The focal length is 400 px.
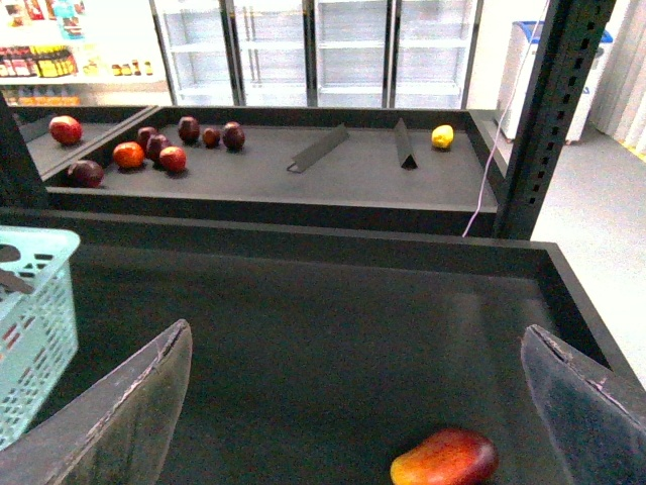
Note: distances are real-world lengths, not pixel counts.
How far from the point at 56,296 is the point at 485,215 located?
74.9cm

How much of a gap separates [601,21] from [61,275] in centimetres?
80.6

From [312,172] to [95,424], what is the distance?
3.742 feet

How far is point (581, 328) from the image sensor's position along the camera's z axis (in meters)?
0.588

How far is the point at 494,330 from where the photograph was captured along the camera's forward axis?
664 millimetres

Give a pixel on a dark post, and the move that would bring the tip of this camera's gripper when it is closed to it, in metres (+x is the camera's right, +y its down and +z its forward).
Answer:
[540, 112], offset (0.337, -0.237, 0.534)

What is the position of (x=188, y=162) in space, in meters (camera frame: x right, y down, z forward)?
(-0.425, -0.268, 1.261)

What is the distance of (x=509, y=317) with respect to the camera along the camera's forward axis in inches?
27.13

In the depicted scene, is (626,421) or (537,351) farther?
(537,351)

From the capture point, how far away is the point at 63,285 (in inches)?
20.98

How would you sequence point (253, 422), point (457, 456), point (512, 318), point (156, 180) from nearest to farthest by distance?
1. point (457, 456)
2. point (253, 422)
3. point (512, 318)
4. point (156, 180)

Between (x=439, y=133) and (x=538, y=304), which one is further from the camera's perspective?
(x=439, y=133)

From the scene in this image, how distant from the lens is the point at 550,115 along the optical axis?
0.617 m

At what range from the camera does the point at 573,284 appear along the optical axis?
2.127ft

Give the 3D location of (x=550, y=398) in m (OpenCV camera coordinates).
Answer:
(0.051, 0.034, 0.089)

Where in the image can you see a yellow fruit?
(443, 136)

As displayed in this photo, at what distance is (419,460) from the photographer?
1.446 feet

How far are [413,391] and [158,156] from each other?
1044 millimetres

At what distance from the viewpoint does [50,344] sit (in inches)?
20.46
